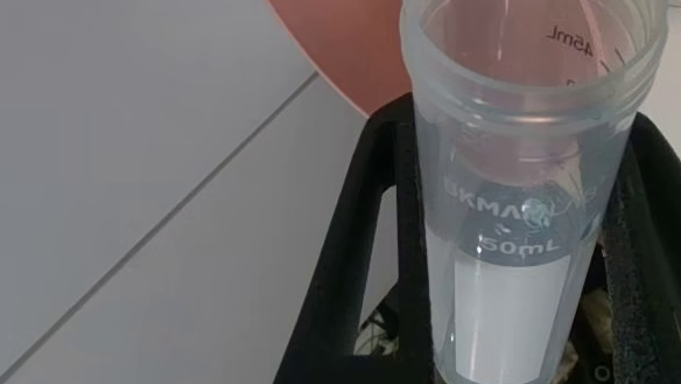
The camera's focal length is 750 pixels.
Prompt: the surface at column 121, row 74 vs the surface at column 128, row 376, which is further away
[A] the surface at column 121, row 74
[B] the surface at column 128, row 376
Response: [B]

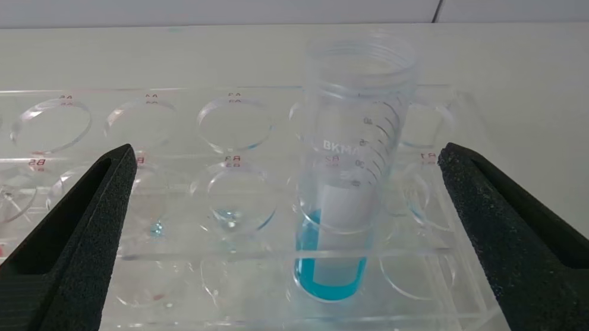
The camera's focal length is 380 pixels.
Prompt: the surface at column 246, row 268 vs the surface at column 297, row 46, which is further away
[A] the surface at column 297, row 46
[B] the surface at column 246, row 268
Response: [A]

